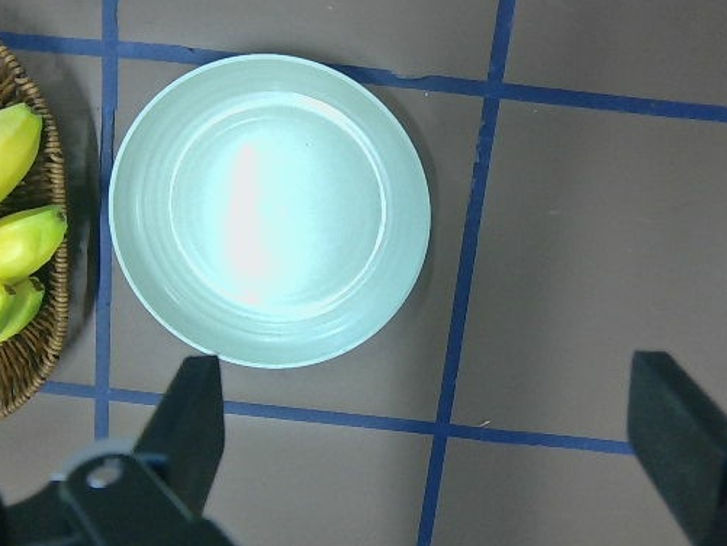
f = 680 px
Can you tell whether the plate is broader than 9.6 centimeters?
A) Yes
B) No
A)
